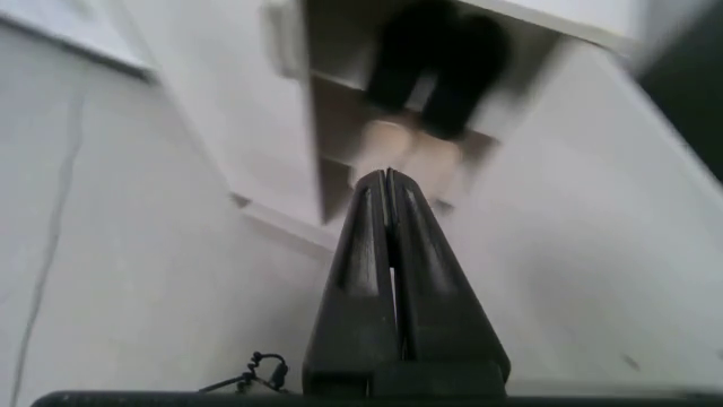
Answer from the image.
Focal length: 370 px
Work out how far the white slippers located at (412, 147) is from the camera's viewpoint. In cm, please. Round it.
The camera is 76 cm from the white slippers located at (412, 147).
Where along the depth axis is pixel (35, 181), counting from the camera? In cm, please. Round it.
121 cm from the camera.
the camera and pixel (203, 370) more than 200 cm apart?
No
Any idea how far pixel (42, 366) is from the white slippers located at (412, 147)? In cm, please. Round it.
About 117 cm, straight-line.
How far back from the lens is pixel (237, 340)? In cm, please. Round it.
The depth is 102 cm.
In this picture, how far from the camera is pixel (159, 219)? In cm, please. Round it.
Approximately 114 cm.
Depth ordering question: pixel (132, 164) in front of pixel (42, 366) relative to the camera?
No
